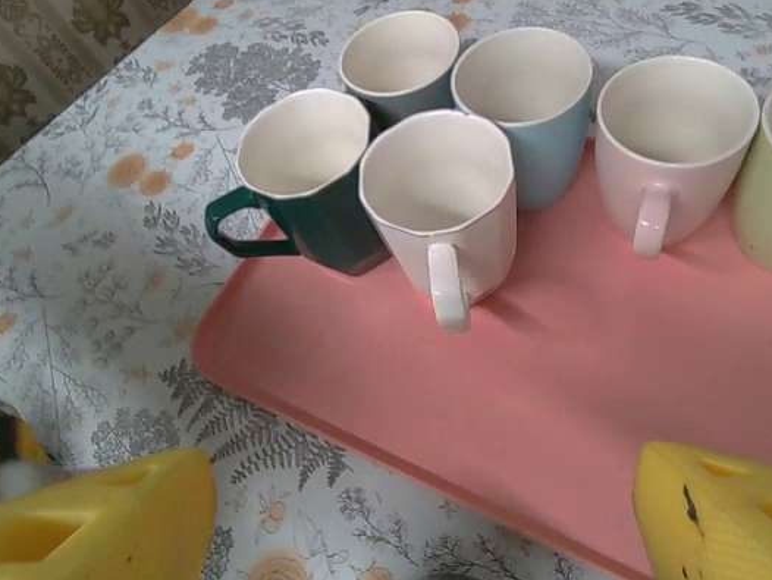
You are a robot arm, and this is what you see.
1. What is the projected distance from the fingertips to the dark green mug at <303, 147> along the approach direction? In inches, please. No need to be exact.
12in ahead.
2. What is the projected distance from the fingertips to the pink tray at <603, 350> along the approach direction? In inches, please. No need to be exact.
9in ahead.
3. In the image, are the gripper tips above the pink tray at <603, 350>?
Nope.
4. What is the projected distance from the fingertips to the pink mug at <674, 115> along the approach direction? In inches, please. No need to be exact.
11in ahead.
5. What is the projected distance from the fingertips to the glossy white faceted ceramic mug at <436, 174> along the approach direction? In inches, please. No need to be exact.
10in ahead.
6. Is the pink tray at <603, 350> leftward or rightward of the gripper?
Right, I think.
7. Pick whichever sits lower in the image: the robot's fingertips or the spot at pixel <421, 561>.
The spot at pixel <421, 561> is lower in the image.
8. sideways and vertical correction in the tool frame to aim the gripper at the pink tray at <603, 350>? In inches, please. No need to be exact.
You'd move 4in right and 5in down.
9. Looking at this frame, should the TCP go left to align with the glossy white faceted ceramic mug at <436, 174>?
Nope
